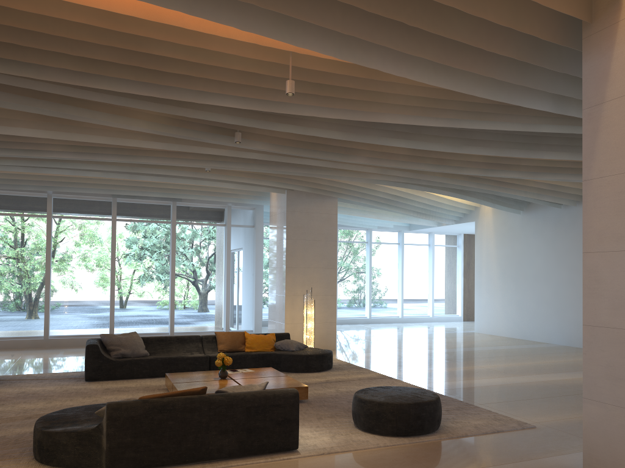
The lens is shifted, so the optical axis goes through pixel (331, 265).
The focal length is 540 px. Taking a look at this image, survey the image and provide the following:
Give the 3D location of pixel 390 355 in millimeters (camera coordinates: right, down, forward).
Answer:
(1265, 1938, 11591)

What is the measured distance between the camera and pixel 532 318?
48.5 ft

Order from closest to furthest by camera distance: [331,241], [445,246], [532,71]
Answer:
[532,71]
[331,241]
[445,246]

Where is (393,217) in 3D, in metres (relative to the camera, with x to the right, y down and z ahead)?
(1.97, -1.51, 17.18)

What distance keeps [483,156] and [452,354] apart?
182 inches

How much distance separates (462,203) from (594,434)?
493 inches

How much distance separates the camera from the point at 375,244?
2029cm

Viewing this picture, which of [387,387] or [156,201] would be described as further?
[156,201]

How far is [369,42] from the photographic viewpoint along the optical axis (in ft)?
15.7

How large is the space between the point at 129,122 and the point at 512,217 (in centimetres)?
1177

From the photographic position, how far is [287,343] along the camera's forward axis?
32.1ft

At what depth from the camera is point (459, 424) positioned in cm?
604

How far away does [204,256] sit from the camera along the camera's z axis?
45.6ft

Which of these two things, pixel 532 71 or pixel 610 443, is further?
pixel 532 71

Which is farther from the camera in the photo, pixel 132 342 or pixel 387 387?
pixel 132 342

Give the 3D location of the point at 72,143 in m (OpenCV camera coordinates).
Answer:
(-4.02, -1.89, 8.40)

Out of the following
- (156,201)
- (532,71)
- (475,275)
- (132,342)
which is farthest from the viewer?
(475,275)

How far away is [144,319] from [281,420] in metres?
9.33

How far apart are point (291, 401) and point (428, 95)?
12.4 feet

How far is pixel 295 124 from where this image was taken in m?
6.90

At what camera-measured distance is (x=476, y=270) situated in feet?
55.7

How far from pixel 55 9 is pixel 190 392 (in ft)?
11.5

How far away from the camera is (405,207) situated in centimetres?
1480
